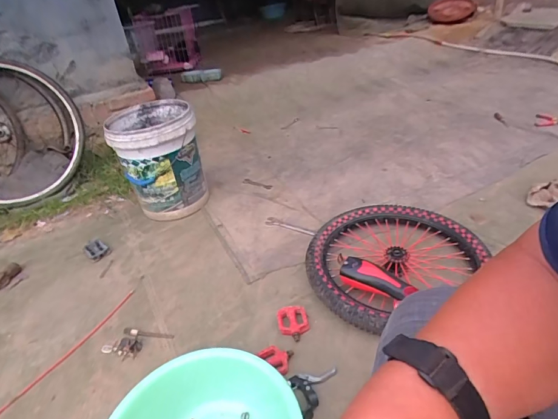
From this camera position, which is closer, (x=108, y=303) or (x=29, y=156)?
(x=108, y=303)

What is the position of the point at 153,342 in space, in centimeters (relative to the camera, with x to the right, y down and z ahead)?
(-32.1, 33.8, 96.6)

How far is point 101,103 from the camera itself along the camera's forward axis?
1.914 metres

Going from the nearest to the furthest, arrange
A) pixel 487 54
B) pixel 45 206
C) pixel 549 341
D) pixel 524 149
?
1. pixel 549 341
2. pixel 524 149
3. pixel 45 206
4. pixel 487 54

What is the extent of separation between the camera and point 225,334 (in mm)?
968

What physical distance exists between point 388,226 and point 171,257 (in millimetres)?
727

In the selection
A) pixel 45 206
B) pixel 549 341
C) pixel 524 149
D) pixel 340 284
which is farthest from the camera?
pixel 45 206

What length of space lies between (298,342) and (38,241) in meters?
1.075

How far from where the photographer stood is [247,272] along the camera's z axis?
1.182 metres

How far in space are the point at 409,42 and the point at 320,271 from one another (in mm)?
1616

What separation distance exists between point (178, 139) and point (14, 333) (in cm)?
73.7

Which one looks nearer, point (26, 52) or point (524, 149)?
point (524, 149)

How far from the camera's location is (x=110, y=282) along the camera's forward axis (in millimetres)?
1170

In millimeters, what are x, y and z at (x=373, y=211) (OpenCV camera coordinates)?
(301, 5, 1200)

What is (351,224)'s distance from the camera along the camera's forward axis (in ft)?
3.880

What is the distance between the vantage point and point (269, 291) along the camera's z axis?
110.8cm

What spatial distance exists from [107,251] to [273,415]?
2.792ft

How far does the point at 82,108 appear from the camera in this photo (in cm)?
184.5

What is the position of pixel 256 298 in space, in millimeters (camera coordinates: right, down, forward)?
(-64, 256, 1093)

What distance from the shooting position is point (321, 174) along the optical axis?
5.330 feet

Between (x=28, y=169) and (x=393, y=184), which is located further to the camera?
(x=28, y=169)

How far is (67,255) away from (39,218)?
32.6 centimetres

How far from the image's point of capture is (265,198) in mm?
1487
